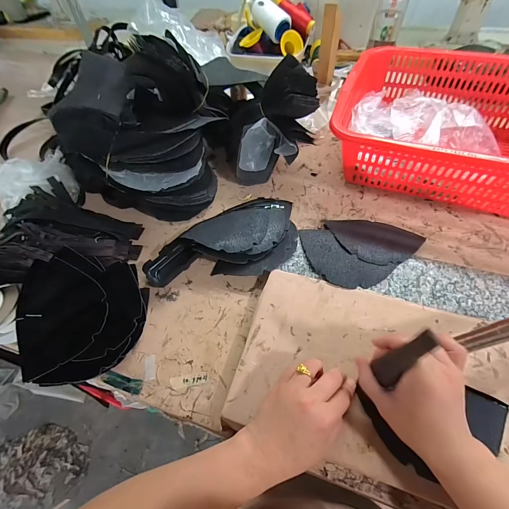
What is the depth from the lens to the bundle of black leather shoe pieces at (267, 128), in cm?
54.6
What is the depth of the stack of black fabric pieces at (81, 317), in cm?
41.3
